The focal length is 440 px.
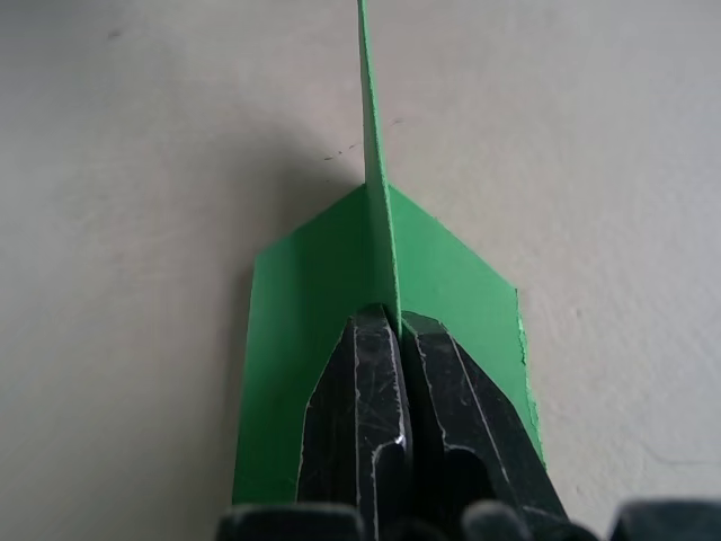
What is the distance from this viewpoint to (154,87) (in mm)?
163

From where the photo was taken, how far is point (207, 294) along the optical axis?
0.130 metres

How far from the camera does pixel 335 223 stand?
0.134 m

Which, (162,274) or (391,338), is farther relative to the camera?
(162,274)

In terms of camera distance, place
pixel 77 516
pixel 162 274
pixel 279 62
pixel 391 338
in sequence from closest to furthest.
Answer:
pixel 391 338
pixel 77 516
pixel 162 274
pixel 279 62

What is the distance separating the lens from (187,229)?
139 millimetres

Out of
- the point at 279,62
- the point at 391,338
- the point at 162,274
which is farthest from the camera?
the point at 279,62

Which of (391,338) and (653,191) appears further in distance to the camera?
(653,191)

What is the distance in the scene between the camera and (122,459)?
0.367 feet

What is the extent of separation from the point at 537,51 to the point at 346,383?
0.496ft

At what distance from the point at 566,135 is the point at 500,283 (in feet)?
0.189

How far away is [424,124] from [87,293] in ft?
0.394

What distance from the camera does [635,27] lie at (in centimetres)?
16.3

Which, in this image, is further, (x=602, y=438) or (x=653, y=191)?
(x=653, y=191)

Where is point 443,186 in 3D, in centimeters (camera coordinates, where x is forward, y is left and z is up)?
(14.1, -2.6, 2.6)

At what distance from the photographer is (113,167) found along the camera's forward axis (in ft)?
0.490

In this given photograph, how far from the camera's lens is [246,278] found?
132 mm

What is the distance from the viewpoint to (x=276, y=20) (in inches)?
6.96

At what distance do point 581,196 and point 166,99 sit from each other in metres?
0.147

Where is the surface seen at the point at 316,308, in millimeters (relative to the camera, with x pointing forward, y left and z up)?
(118, 12, -11)

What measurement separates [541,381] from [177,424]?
0.096m

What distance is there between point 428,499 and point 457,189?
3.98 inches

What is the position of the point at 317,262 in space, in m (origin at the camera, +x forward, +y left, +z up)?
(0.127, 0.013, 0.002)
